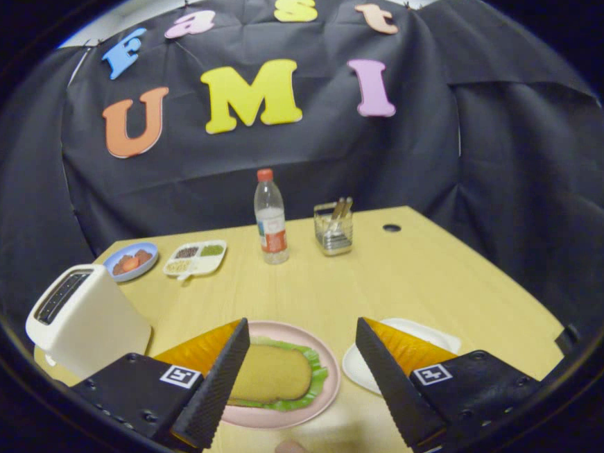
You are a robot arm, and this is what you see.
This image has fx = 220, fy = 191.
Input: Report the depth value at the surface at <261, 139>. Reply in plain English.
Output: Seen from the camera, the surface at <261, 139> lies at a depth of 28.7 in.
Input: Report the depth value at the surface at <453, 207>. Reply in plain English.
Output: Seen from the camera, the surface at <453, 207> lies at a depth of 33.9 in.
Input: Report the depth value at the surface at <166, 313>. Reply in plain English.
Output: Seen from the camera, the surface at <166, 313> lies at a depth of 13.2 in.
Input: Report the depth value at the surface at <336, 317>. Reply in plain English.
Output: Seen from the camera, the surface at <336, 317> lies at a depth of 13.0 in.
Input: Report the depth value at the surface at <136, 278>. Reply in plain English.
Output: Seen from the camera, the surface at <136, 278> lies at a depth of 17.6 in.
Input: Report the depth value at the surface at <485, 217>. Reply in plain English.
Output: Seen from the camera, the surface at <485, 217> lies at a depth of 27.2 in.
